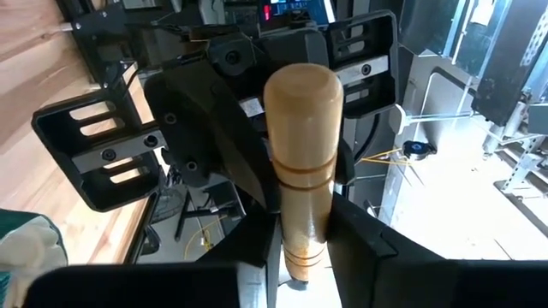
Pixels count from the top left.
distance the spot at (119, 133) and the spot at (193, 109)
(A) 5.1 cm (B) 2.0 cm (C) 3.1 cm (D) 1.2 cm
A
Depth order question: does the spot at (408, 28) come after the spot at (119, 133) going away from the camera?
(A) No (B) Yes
B
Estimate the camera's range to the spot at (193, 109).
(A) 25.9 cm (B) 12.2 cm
B
